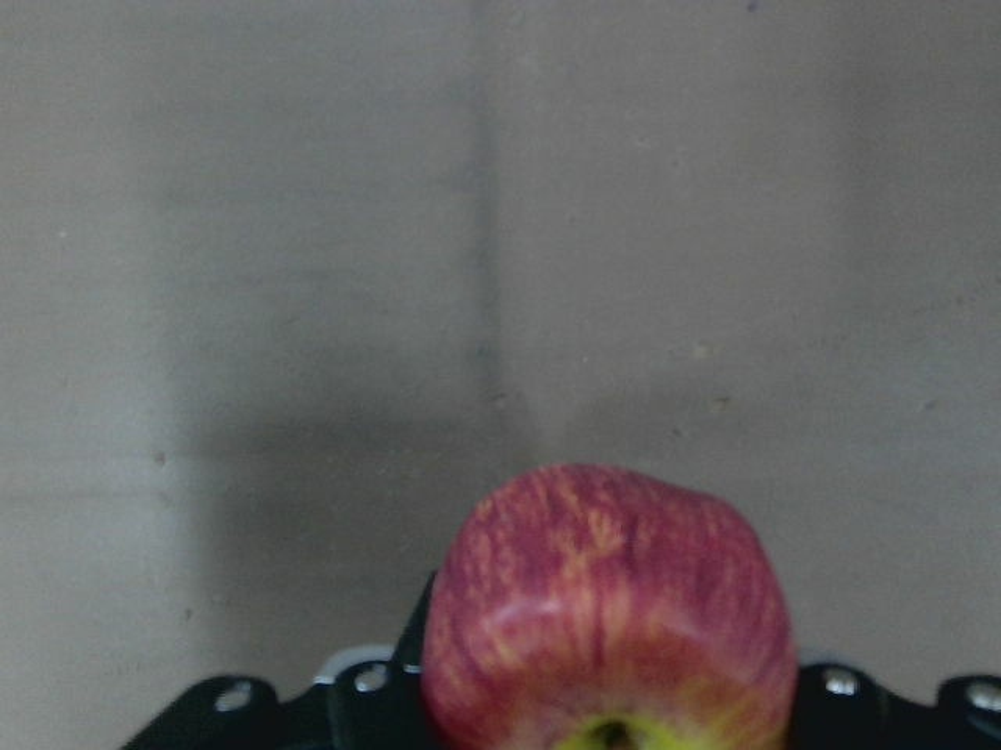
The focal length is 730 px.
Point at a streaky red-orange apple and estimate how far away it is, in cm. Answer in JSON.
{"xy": [606, 616], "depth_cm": 10.7}
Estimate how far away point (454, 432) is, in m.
0.180
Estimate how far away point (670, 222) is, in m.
0.169
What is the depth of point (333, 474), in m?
0.184
